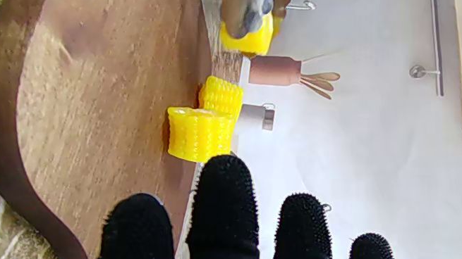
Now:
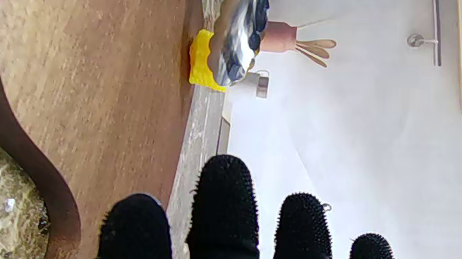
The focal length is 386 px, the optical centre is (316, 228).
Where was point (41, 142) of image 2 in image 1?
[57, 208]
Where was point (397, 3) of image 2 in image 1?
[399, 36]
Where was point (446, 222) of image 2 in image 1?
[454, 250]
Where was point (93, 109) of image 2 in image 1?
[107, 167]
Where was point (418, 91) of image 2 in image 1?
[422, 121]
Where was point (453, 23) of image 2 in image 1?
[454, 54]
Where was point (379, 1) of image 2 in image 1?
[381, 34]
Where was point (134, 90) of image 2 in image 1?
[146, 142]
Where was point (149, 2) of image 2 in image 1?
[160, 57]
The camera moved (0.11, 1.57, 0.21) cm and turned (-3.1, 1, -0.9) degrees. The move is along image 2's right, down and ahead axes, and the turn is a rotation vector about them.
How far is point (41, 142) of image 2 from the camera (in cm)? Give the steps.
In image 1: (57, 208)
Lens distortion: small
With the camera's turn undone = (57, 208) rotated by (3.1, -1, 0.9) degrees = (46, 182)
Parallax in y = 182 - 142 = 40 px
Pixels from centre = 182 - 228 = -46 px
Depth = (focal length · move down - pixels from centre · move ahead) / parallax = (386 · 1.57 - (-46) · 0.21) / 40 = (606.02 - (-9.66)) / 40 = 615.68 / 40 = 15.4 cm
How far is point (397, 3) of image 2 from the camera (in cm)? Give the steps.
In image 1: (399, 36)
Lens distortion: small
With the camera's turn undone = (399, 36) rotated by (3.1, -1, 0.9) degrees = (398, 11)
Parallax in y = 11 - 3 = 8 px, too small to triangulate
Depth ≈ 73.9 cm
